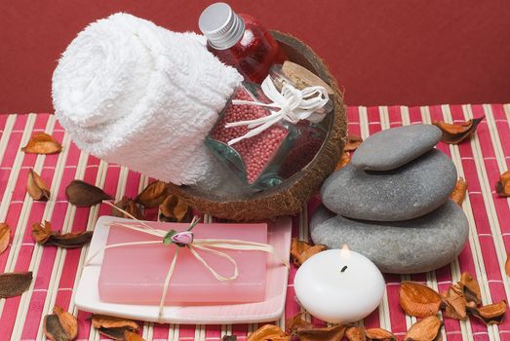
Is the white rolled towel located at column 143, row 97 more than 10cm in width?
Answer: No
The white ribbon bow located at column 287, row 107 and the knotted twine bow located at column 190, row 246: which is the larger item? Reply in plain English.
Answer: The knotted twine bow.
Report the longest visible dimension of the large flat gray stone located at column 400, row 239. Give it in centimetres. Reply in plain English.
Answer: I'd put the large flat gray stone located at column 400, row 239 at 8.4cm.
